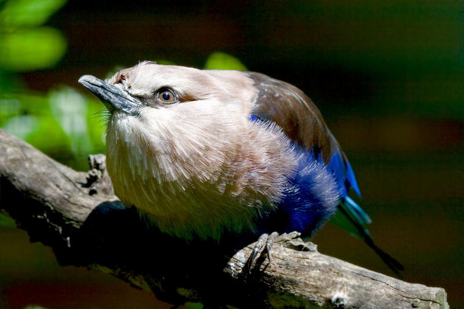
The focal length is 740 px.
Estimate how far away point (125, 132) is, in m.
0.401
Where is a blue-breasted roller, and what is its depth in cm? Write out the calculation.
Pixel: (225, 154)
Edges: (79, 80), (401, 268)
Apparent size = √((401 - 79)² + (268 - 80)²) = 373 px
Real size ≈ 21.0 cm
Depth = focal length · real size / apparent size = 740 · 21.0 / 373 = 41.7 cm
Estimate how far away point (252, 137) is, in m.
0.423
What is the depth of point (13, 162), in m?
0.444
